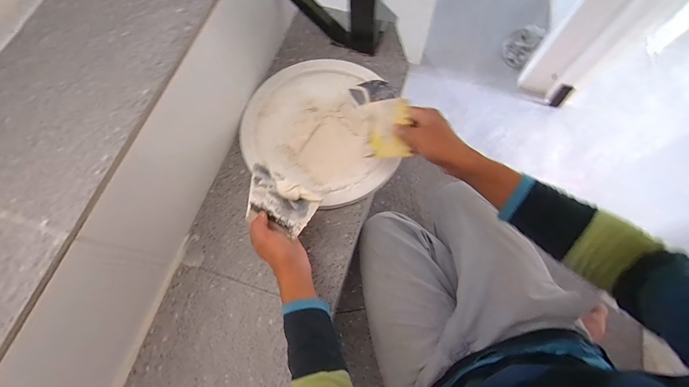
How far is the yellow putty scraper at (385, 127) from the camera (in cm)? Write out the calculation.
Opposite edges: (385, 99), (385, 158)
Actual span ~ 9.0 cm
Span in pixels = 158 - 99 = 59 px
Focal length ~ 310 px
Depth = focal length * actual span / span in pixels = 310 * 9.0 / 59 = 47.3 cm
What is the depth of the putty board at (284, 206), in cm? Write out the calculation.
Opposite edges: (251, 170), (316, 211)
Actual span ~ 11.1 cm
Span in pixels = sqrt((316 - 251)**2 + (211 - 170)**2) = 77 px
Depth = focal length * actual span / span in pixels = 310 * 11.1 / 77 = 44.7 cm
